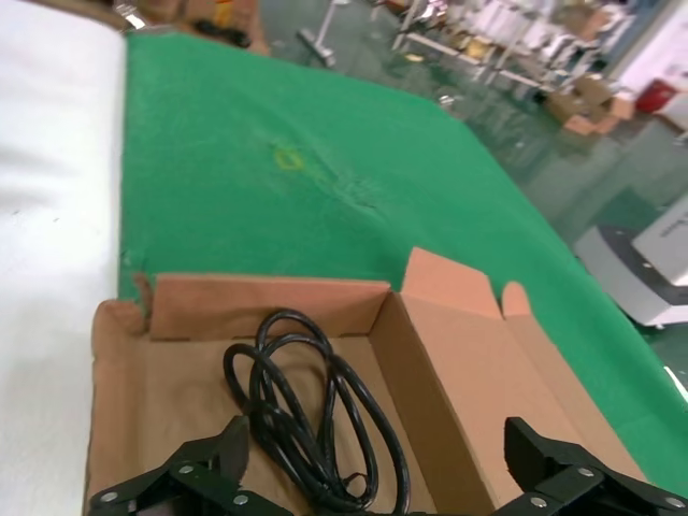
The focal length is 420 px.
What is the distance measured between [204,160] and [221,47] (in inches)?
12.18

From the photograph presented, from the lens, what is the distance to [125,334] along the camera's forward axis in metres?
0.26

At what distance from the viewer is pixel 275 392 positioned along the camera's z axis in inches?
11.09

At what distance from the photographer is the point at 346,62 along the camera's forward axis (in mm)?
3321

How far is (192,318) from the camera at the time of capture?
0.28 meters

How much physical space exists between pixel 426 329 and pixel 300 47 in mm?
3336

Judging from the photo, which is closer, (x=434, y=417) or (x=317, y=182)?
(x=434, y=417)

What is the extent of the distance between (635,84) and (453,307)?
620.7 centimetres

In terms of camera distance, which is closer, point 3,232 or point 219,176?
point 3,232

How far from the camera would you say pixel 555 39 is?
4342 millimetres

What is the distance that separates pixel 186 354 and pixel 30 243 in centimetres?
14.4

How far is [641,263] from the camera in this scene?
76.48 inches

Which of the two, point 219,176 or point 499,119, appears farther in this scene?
point 499,119

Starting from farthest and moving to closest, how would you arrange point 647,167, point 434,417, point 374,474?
point 647,167 → point 434,417 → point 374,474

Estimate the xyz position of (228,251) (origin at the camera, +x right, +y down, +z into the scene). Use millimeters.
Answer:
(-102, -8, 366)

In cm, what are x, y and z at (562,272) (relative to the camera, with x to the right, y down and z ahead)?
(29.5, 1.6, 57.0)

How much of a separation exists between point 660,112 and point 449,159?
606.0 centimetres

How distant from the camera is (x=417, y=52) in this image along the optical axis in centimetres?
427.8

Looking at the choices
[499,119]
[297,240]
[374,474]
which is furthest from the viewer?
[499,119]

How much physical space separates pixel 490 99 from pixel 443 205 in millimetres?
3914

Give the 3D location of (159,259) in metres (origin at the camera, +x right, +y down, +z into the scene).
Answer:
(-0.148, -0.001, 0.332)

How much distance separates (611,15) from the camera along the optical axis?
384.0cm

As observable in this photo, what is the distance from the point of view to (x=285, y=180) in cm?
47.0
